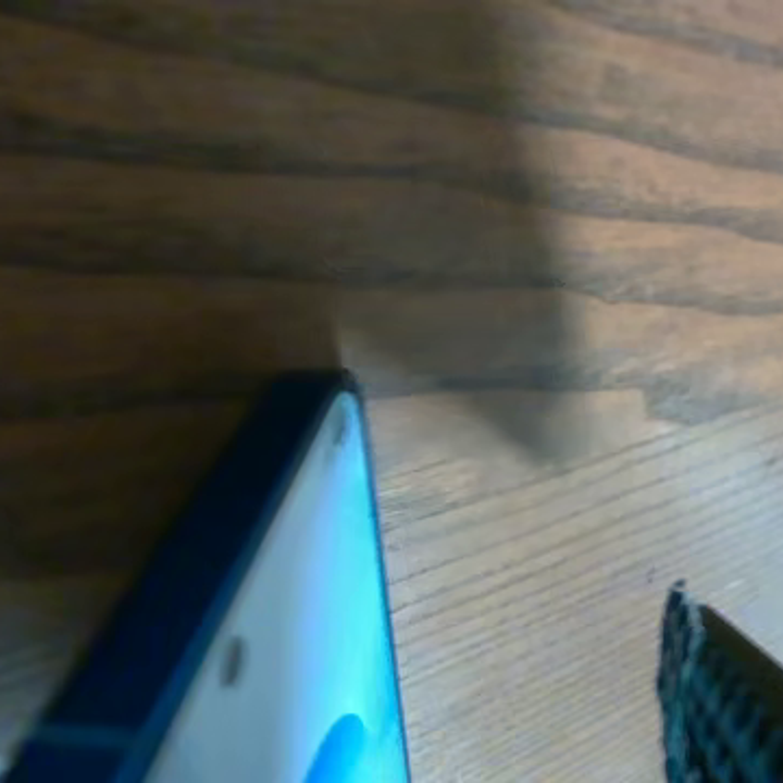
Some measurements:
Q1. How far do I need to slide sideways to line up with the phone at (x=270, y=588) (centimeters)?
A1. 1.9 left

